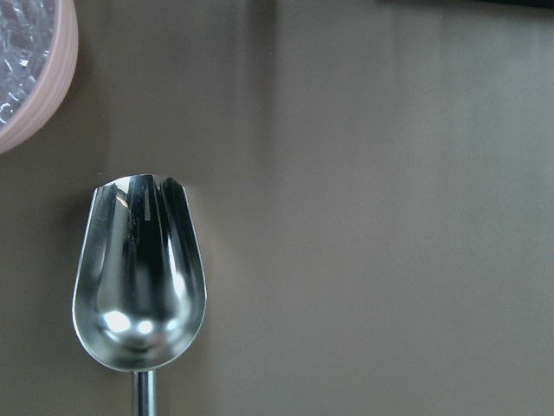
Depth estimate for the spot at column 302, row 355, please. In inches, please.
13.5
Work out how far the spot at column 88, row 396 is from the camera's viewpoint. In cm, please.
33.2
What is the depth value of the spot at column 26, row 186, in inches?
12.8
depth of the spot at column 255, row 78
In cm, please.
33.6
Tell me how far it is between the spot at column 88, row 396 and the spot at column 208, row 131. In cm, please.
24.2
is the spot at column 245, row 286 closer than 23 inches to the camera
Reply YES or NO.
YES
